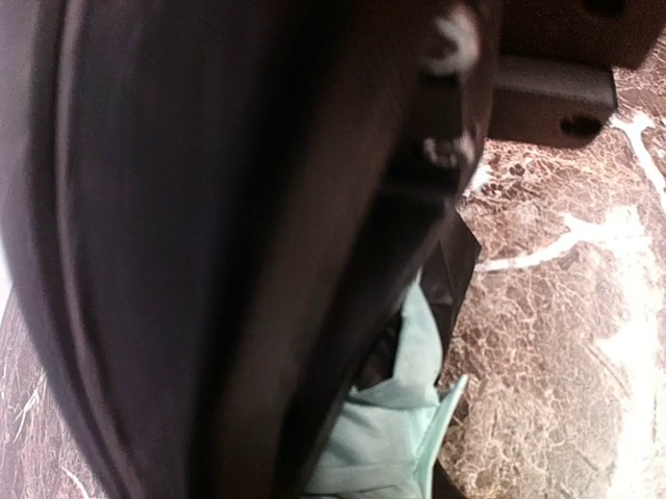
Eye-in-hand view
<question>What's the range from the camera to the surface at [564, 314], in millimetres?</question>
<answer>about 91 mm</answer>
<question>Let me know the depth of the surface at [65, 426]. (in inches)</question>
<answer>about 7.0 in</answer>
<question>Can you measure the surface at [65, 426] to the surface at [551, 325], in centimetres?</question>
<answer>about 27.8 cm</answer>
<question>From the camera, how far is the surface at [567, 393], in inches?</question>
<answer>about 3.2 in</answer>
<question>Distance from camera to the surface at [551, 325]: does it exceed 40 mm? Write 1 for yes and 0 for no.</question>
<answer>1</answer>
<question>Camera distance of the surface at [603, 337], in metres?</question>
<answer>about 0.082 m</answer>
